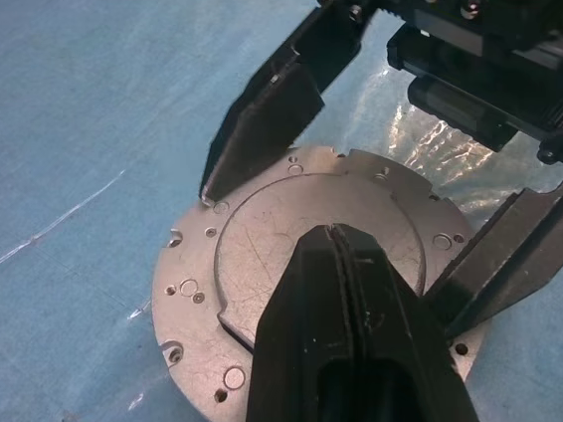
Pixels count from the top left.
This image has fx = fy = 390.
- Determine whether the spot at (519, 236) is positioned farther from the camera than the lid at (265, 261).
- No
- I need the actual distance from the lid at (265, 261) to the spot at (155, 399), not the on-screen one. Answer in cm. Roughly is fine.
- About 6 cm, straight-line.
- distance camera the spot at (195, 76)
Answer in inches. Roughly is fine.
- I'd estimate 9 in.
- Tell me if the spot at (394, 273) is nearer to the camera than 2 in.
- No
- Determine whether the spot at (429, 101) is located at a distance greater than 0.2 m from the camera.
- No
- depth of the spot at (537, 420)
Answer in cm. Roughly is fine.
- Roughly 12 cm.
